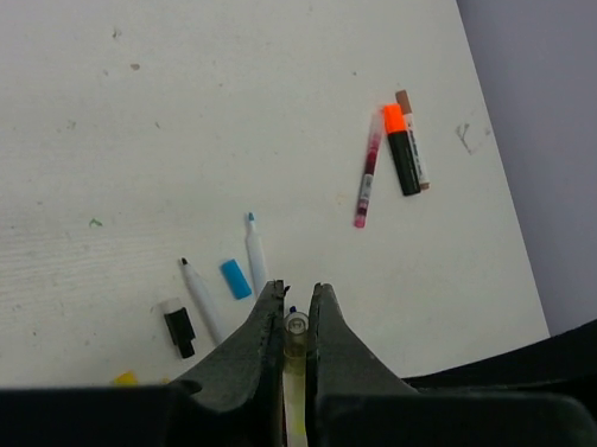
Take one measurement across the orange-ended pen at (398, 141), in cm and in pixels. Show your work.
Physical span ~ 10.6 cm
Endpoints: (390, 104), (411, 194)
Span in the image = sqrt((411 - 390)**2 + (194 - 104)**2) = 92 px
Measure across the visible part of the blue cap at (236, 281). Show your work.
Physical span ~ 3.1 cm
Endpoints: (226, 261), (244, 297)
Span in the image = sqrt((244 - 226)**2 + (297 - 261)**2) = 40 px
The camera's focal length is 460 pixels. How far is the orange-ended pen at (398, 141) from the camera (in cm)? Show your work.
Distance = focal length * physical span / span in the image = 460 * 10.6 / 92 = 53.0 cm
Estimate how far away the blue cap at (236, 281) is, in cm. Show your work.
Distance = focal length * physical span / span in the image = 460 * 3.1 / 40 = 35.6 cm
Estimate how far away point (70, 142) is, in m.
0.304
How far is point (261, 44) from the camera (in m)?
0.436
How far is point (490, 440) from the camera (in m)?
0.032
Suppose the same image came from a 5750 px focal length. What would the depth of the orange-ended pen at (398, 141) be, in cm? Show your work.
Distance = focal length * physical span / span in the image = 5750 * 10.6 / 92 = 662.5 cm
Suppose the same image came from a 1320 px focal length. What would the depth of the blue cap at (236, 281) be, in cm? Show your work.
Distance = focal length * physical span / span in the image = 1320 * 3.1 / 40 = 102.3 cm
